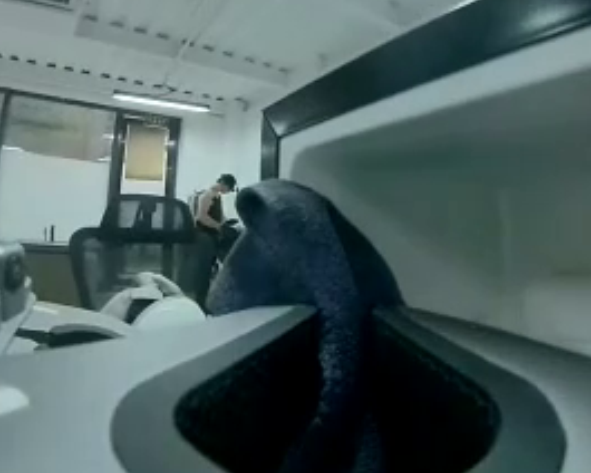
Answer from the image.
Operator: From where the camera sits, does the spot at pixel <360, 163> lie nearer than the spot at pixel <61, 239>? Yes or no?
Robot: Yes
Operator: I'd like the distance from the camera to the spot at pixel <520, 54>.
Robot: Around 6.1 centimeters
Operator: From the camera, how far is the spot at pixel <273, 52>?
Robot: Around 322.4 centimeters
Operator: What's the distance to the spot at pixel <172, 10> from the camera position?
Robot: Around 247.2 centimeters
